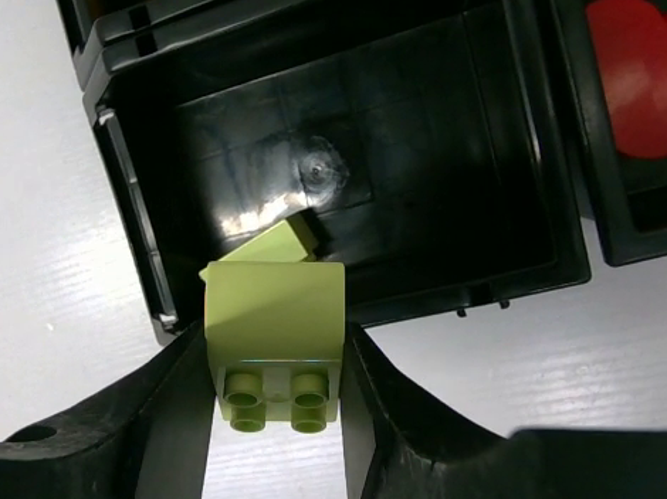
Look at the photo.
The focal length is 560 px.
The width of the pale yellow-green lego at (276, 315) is 3.0 centimeters.
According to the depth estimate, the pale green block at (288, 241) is 23.8 centimeters from the camera.
